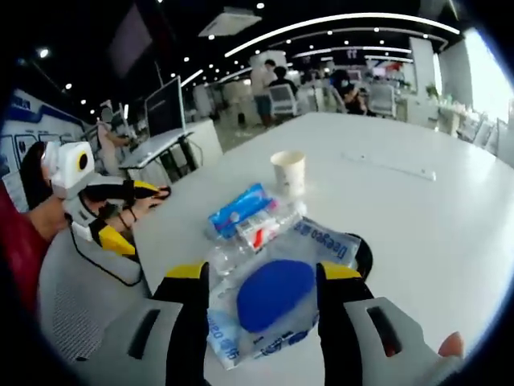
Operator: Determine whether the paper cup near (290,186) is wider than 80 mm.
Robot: no
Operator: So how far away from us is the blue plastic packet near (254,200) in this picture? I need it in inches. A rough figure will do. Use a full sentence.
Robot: Along the camera's viewing axis, the blue plastic packet near (254,200) is 13 in out.
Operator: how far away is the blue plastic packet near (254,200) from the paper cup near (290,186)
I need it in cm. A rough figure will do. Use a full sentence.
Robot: The distance from the paper cup near (290,186) to the blue plastic packet near (254,200) is 8 cm.
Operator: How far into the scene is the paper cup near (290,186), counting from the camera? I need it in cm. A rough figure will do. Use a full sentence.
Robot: The camera sees the paper cup near (290,186) at a depth of 35 cm.
